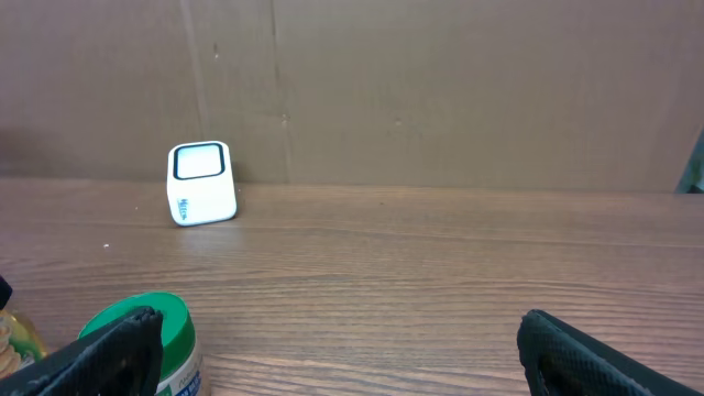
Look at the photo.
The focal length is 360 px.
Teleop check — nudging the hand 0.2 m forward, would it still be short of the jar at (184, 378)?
no
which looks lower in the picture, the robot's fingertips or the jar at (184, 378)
the jar at (184, 378)
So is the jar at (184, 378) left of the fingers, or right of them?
left
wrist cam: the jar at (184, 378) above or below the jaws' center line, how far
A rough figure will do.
0.13 m down
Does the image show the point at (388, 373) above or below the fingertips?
below
